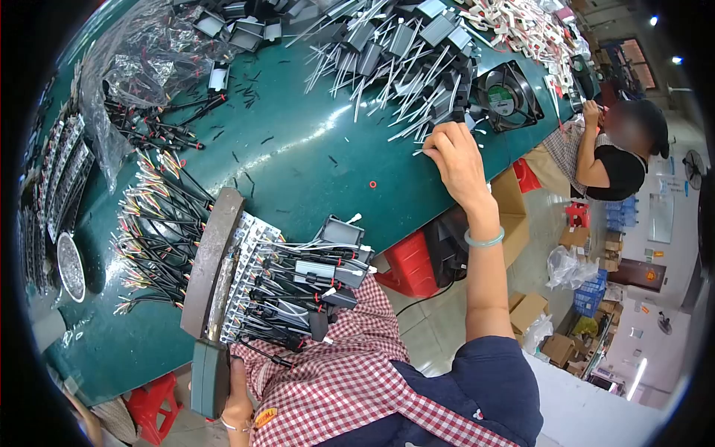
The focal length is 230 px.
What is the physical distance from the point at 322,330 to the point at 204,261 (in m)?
0.174

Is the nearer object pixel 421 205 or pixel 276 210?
pixel 276 210

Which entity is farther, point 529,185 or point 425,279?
point 529,185

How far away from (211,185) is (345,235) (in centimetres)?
19.7

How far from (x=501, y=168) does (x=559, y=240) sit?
84.43 inches

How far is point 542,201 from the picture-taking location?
1.604 meters

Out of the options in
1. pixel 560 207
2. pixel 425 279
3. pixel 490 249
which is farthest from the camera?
pixel 560 207

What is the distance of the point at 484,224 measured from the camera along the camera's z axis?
0.320m

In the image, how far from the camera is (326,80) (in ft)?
0.942

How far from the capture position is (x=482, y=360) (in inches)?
8.67

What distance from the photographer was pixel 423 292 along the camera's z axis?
2.100 feet

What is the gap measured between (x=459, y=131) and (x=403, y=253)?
1.253ft

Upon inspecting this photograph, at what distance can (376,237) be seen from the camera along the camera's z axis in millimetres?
331

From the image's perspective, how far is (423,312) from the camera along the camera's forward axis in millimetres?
1227

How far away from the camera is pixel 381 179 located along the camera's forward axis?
1.074 feet

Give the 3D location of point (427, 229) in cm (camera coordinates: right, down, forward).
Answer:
(16.5, 1.5, 60.3)

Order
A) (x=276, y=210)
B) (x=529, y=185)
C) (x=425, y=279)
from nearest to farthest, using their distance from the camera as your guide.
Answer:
(x=276, y=210) → (x=425, y=279) → (x=529, y=185)

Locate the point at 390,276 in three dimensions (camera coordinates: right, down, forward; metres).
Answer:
(0.081, 0.174, 0.752)

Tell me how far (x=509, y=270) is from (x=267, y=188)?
1750 mm

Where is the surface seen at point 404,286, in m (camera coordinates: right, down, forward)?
(0.115, 0.186, 0.661)

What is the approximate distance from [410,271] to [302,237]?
0.396 metres

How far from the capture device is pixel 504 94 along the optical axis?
305mm

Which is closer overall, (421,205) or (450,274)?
(421,205)
